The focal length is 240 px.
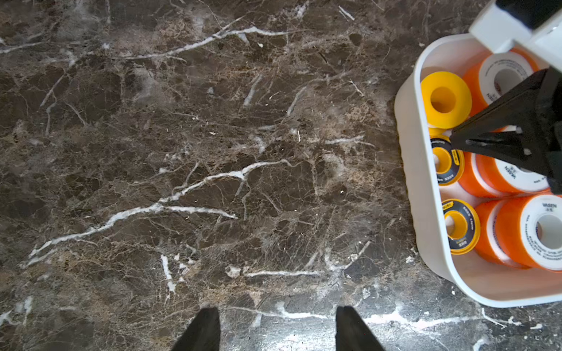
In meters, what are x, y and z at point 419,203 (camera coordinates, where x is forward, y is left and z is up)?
(0.265, -0.148, -0.028)

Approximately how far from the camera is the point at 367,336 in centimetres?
7.6

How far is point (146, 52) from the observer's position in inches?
11.82

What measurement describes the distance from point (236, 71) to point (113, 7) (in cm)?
17.3

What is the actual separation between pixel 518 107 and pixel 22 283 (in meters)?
0.493

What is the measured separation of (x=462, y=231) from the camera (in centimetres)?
27.3

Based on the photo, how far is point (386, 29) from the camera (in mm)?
324

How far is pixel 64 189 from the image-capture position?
0.272m

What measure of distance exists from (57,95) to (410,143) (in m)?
0.410

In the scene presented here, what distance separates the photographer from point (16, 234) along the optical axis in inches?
10.35

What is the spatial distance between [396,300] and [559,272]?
0.156 metres

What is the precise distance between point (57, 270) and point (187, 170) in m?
0.171

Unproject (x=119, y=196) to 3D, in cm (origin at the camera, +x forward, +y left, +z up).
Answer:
(27.5, 18.5, -2.2)

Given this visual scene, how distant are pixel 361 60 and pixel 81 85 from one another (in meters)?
0.344

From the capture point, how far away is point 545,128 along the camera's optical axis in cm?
18.3

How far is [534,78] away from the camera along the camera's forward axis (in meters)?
0.198

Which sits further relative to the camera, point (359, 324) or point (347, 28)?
point (347, 28)

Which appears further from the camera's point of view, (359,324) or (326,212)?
(326,212)

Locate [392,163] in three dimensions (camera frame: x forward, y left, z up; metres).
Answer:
(0.299, -0.135, 0.013)

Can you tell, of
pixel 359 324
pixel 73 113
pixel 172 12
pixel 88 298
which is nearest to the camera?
pixel 359 324

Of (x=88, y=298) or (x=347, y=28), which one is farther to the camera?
(x=347, y=28)

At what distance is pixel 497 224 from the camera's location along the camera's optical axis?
0.868ft

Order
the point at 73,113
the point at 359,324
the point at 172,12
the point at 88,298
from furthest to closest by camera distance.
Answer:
the point at 172,12 > the point at 73,113 > the point at 88,298 > the point at 359,324
